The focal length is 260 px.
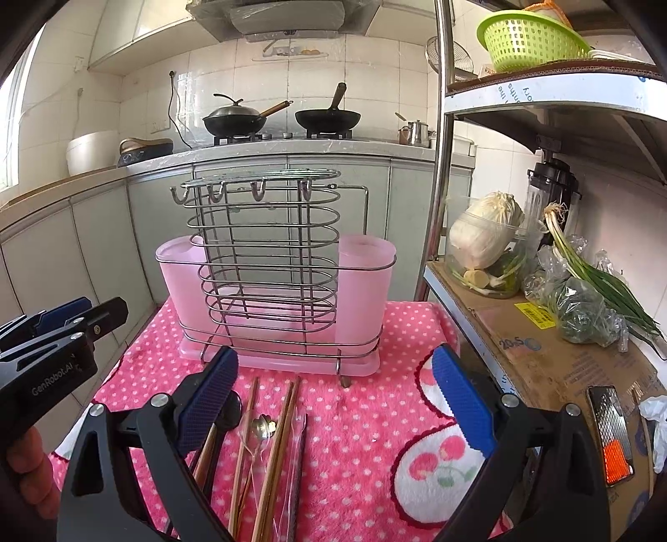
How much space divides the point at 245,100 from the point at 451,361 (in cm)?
163.2

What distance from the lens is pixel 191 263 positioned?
0.787ft

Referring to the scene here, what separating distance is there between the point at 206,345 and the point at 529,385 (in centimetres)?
42.5

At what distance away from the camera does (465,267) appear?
18.06 inches

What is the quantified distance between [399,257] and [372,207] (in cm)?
26.3

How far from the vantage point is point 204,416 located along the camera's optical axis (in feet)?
0.246

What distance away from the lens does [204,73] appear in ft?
3.459

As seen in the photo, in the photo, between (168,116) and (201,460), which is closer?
(201,460)

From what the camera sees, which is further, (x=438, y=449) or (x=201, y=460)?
(x=438, y=449)

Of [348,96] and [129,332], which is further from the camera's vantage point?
[348,96]

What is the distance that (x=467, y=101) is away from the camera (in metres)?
0.339

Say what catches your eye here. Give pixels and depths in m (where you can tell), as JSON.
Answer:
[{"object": "small metal spoon", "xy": [262, 425], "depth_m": 0.234}, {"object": "cabbage", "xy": [483, 233], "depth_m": 0.403}, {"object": "green colander", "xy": [530, 40]}, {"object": "metal shelf", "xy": [467, 331], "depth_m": 0.403}]

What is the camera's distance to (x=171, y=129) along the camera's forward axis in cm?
119.0

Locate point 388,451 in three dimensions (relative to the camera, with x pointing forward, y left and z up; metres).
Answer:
(0.214, -0.054, -0.181)

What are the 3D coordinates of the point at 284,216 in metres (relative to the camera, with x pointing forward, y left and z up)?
(0.987, 0.204, 0.234)

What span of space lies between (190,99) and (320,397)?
5.697ft

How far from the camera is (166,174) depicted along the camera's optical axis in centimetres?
84.7

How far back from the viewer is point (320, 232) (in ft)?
3.361
